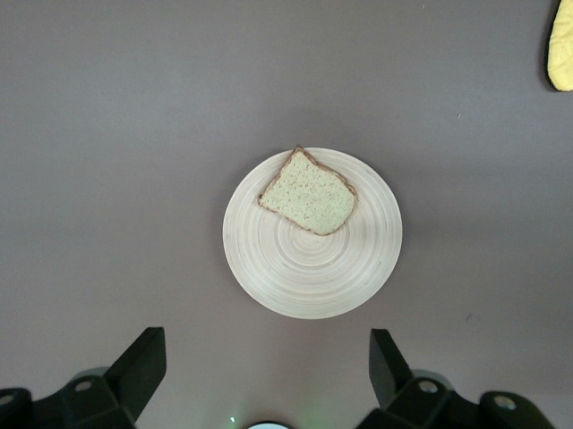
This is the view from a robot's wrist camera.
<question>how much do i slide the jaws over and up or down so they're lined up on the toast
No need to be exact. Write numbers in words.</question>
<answer>four centimetres right, then seven centimetres up</answer>
<question>How far does the hand need to go straight ahead to be even with the toast? No need to be exact. Write numbers in words.</question>
<answer>forty-one centimetres</answer>
